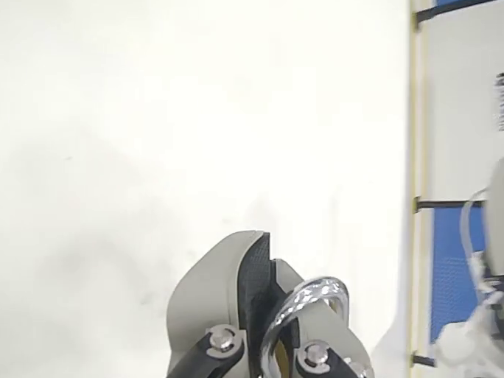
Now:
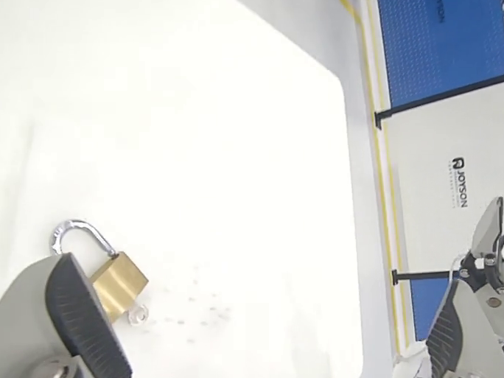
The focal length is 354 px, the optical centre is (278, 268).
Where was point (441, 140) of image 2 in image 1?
[489, 49]
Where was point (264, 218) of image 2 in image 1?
[319, 151]
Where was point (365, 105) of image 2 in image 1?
[405, 2]
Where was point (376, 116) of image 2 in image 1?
[416, 15]
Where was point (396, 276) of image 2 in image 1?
[418, 204]
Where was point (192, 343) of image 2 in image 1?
hidden
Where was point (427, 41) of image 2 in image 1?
out of view
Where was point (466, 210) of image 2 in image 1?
out of view
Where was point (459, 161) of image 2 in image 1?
out of view
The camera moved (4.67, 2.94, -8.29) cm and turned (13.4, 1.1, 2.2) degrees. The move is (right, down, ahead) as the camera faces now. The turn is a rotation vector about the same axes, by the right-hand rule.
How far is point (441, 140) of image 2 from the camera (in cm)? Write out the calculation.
Same point in image 1: (489, 49)
Lens distortion: too large to triangulate
Estimated depth ≈ 271.9 cm
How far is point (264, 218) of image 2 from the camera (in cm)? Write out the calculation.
Same point in image 1: (319, 151)
Lens distortion: small
Corrected for the turn = (319, 151) rotated by (-13.4, -1.1, -2.2) degrees = (308, 237)
Shift in x = 308 - 264 = 44 px
Pixels from centre = 308 - 278 = 30 px
Depth = (focal length * move right - pixels from centre * move ahead) / shift = (354 * 4.67 - 30 * (-8.29)) / 44 = (1653.18 - (-248.7)) / 44 = 1901.88 / 44 = 43.2 cm
